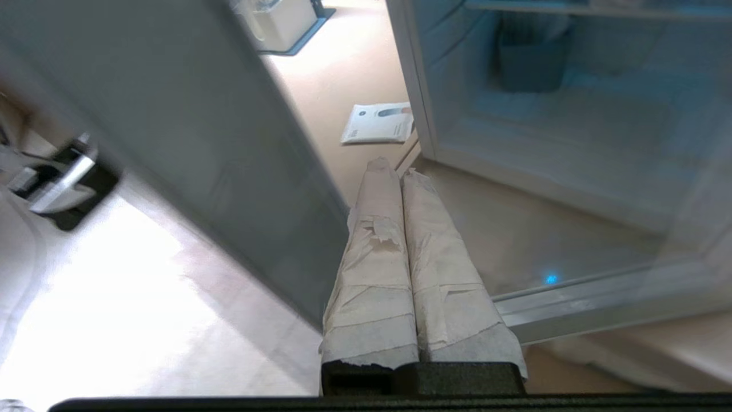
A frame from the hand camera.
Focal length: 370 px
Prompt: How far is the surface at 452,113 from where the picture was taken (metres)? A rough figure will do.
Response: 0.51 m

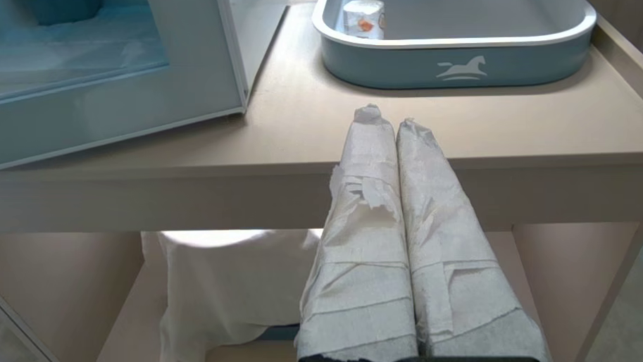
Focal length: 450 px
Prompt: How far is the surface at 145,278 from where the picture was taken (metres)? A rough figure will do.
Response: 0.99 m

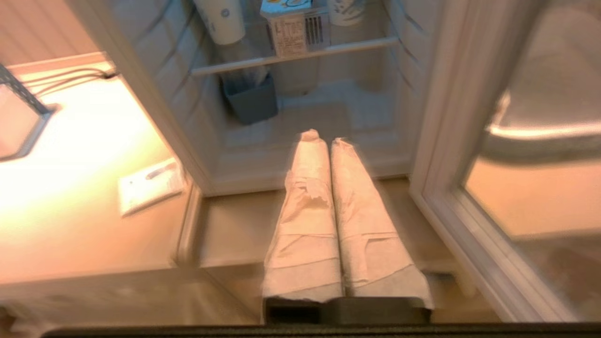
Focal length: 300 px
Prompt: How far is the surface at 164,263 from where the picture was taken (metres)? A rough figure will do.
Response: 0.48 m

